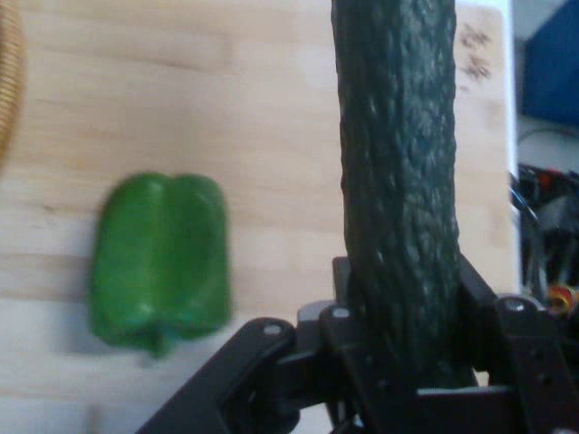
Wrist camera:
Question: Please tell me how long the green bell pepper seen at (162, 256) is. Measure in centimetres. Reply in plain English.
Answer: Based on the photo, the length of the green bell pepper seen at (162, 256) is estimated at 8.7 centimetres.

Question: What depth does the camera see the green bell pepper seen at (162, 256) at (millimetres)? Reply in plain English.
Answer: Along the camera's viewing axis, the green bell pepper seen at (162, 256) is 275 millimetres out.

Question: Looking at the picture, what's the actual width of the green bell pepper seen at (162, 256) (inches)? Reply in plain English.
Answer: The green bell pepper seen at (162, 256) measures 2.4 inches across.

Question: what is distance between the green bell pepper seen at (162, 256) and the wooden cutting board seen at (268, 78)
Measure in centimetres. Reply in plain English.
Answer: As the crow flies, the green bell pepper seen at (162, 256) to the wooden cutting board seen at (268, 78) is 14.6 centimetres.

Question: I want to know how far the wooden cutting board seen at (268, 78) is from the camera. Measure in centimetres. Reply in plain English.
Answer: Seen from the camera, the wooden cutting board seen at (268, 78) lies at a depth of 37.5 centimetres.

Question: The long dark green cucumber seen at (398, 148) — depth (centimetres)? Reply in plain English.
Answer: The distance between the lens and the long dark green cucumber seen at (398, 148) is 14.8 centimetres.

